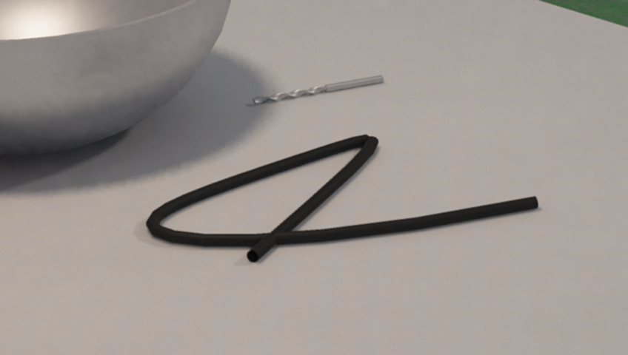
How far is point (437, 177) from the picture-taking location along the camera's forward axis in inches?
39.24

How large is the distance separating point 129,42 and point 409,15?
0.810 ft

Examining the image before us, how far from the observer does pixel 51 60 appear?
3.185ft

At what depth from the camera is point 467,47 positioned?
3.759ft

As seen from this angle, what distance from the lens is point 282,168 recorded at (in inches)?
39.58

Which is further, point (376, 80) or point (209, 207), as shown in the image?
point (376, 80)

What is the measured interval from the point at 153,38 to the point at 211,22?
39 mm

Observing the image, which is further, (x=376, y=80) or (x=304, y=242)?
(x=376, y=80)

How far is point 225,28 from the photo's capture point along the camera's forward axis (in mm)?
1187

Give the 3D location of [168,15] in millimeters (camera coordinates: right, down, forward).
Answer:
(-60, -66, 991)

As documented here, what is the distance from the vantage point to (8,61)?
3.177ft

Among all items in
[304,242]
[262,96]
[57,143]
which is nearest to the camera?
[304,242]

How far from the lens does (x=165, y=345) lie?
0.86 meters

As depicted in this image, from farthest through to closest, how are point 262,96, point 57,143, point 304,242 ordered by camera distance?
point 262,96 > point 57,143 > point 304,242

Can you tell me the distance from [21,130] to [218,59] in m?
0.17

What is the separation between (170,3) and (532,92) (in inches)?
6.73

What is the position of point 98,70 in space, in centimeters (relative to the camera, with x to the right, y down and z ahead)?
(-8.7, -4.3, 98.1)

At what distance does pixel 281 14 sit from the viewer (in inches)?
47.38

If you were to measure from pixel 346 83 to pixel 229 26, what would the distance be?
0.11 meters

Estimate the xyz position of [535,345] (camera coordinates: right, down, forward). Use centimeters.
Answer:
(7.8, 5.9, 84.8)

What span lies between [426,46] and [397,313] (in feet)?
0.97

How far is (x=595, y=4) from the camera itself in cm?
339.1

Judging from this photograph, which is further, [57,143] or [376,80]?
[376,80]
